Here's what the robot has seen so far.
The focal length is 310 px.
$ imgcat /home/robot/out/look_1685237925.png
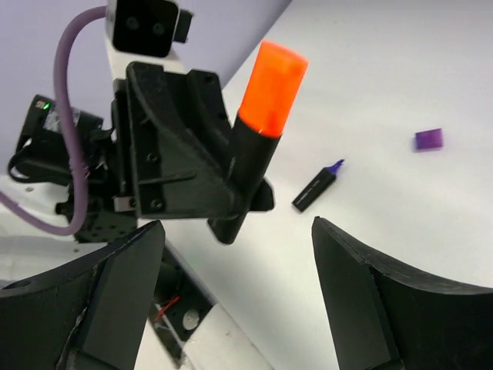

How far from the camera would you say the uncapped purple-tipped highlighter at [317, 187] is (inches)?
17.5 inches
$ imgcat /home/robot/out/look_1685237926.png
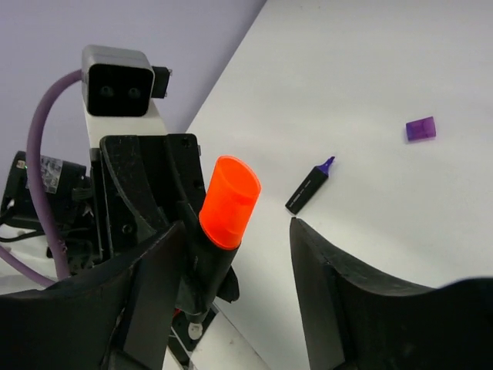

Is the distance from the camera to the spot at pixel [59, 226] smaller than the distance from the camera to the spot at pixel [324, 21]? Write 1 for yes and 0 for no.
1
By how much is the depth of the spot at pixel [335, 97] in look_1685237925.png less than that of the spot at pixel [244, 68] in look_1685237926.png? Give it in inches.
5.5 inches
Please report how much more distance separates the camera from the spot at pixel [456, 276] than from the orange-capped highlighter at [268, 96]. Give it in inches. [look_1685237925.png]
7.5 inches
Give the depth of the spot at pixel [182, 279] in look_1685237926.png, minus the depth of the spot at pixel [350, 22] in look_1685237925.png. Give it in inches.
-17.3 inches
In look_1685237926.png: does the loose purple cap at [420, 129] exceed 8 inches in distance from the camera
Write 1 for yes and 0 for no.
1
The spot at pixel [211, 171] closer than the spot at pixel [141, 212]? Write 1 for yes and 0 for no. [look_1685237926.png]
0
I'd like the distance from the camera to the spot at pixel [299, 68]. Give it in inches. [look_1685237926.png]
21.9 inches
